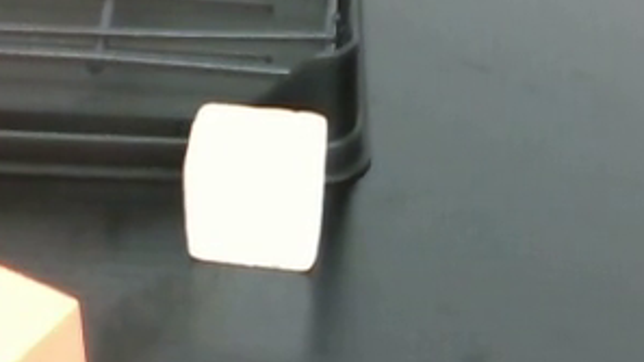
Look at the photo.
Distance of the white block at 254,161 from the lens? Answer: 338 millimeters
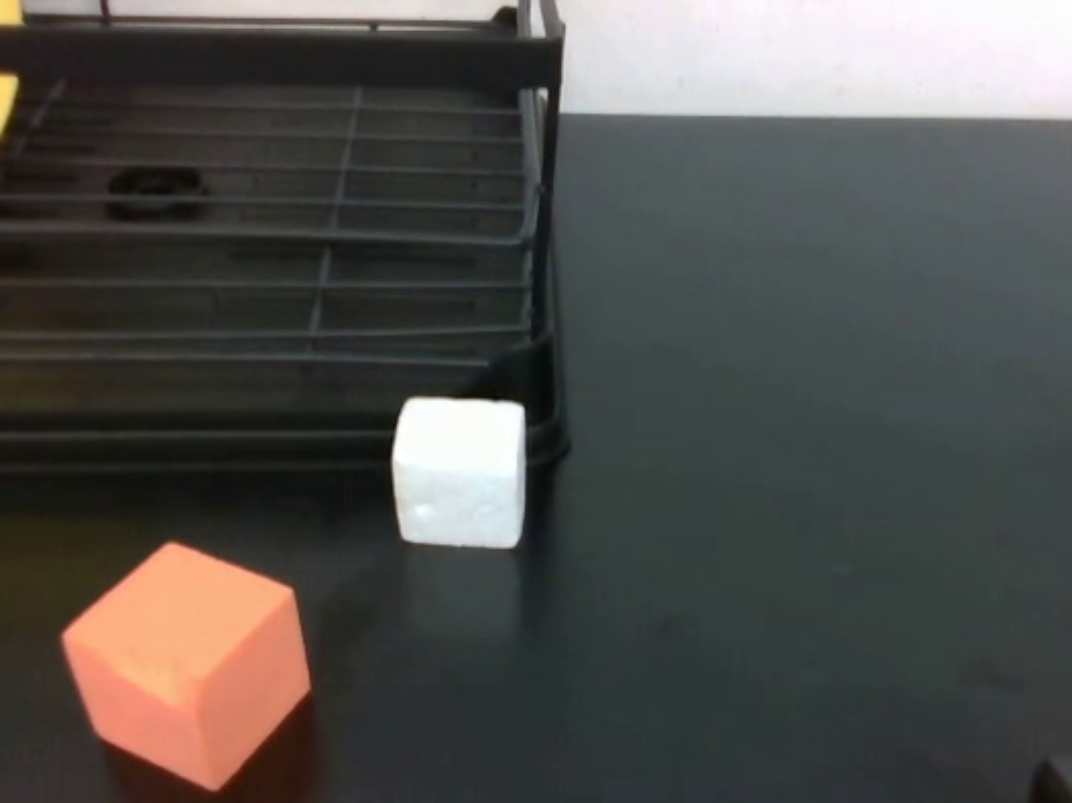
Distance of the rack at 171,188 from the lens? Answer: 492 millimeters
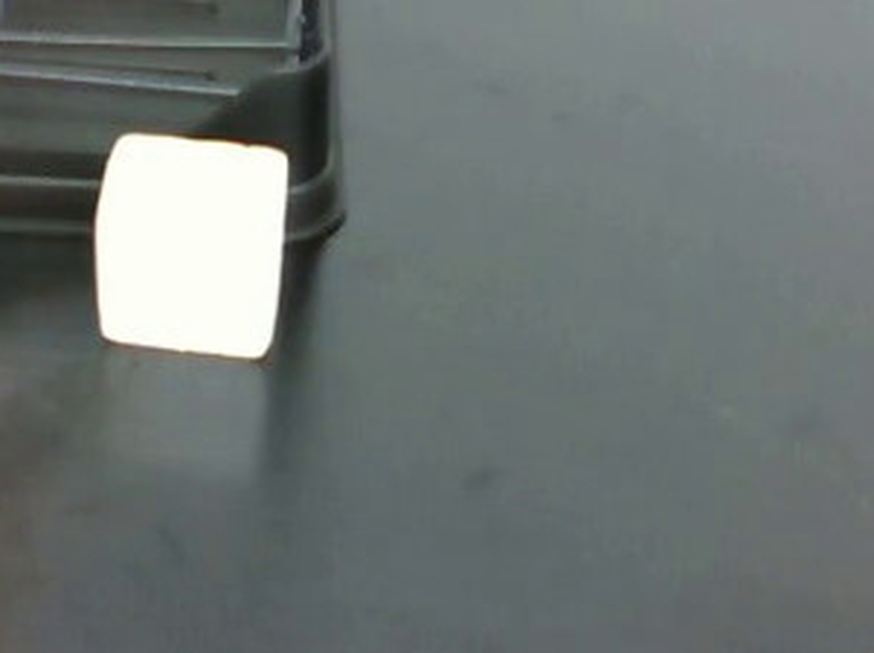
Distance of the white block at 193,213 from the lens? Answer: 338 millimeters
